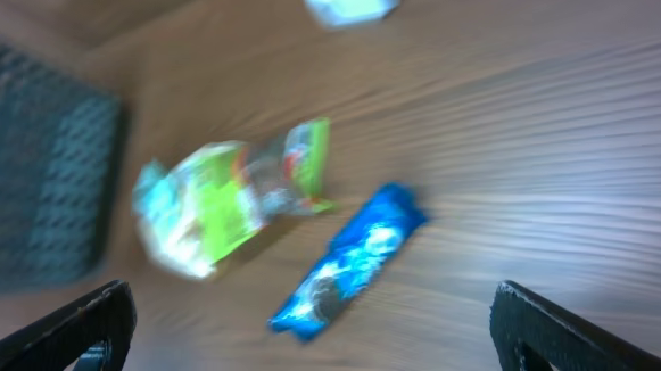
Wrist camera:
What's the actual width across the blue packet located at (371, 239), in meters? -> 0.050 m
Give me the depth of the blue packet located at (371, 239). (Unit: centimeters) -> 34.1 cm
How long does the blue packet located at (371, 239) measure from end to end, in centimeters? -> 18.2 cm
